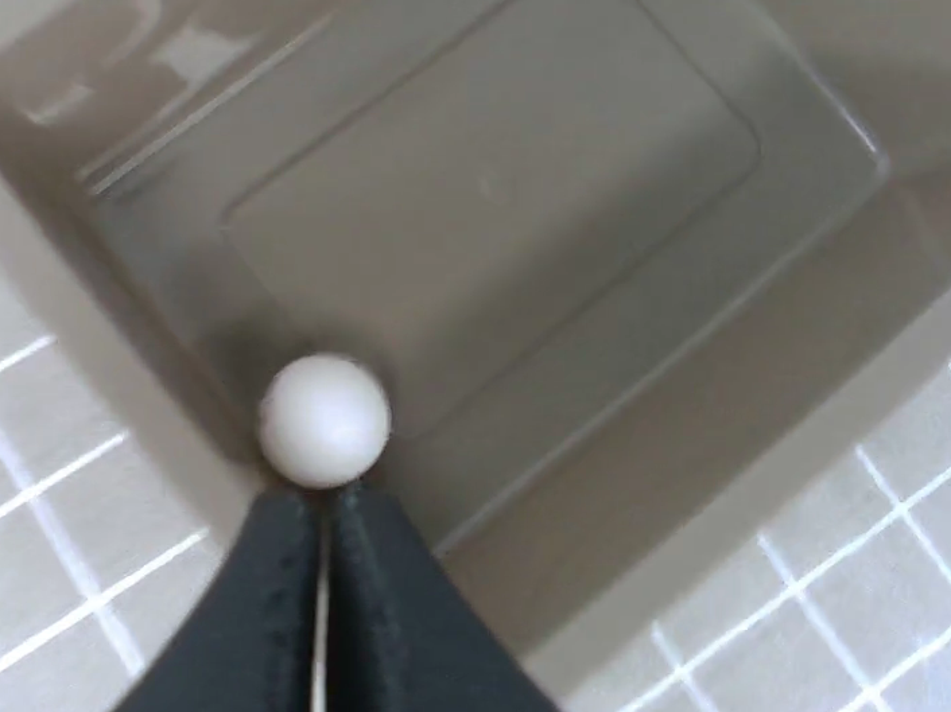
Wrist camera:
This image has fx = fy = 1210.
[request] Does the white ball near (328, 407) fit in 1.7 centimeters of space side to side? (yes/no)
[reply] no
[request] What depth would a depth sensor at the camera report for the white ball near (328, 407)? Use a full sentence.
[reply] Seen from the camera, the white ball near (328, 407) lies at a depth of 35.8 centimeters.
